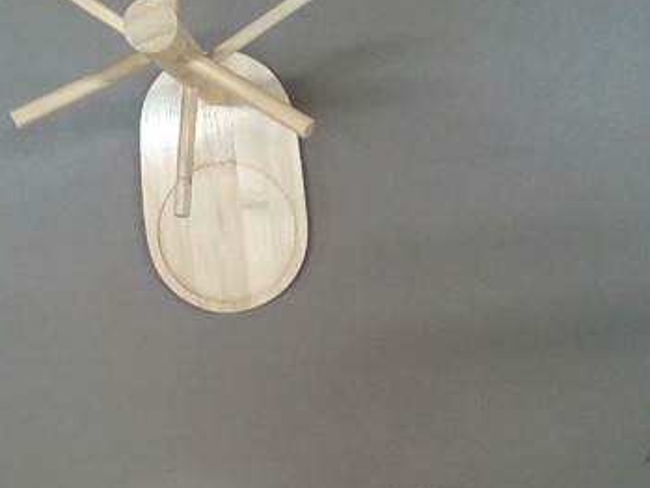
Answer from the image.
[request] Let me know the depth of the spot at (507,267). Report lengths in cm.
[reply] 63.8
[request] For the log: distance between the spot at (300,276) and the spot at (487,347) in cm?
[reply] 17.5
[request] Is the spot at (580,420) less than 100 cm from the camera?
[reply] yes
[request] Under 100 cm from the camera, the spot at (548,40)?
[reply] yes
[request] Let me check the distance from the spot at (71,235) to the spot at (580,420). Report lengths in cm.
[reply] 47.7
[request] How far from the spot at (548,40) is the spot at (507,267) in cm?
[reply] 19.1
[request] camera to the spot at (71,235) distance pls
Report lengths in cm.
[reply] 61.3
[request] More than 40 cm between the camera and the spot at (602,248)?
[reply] yes
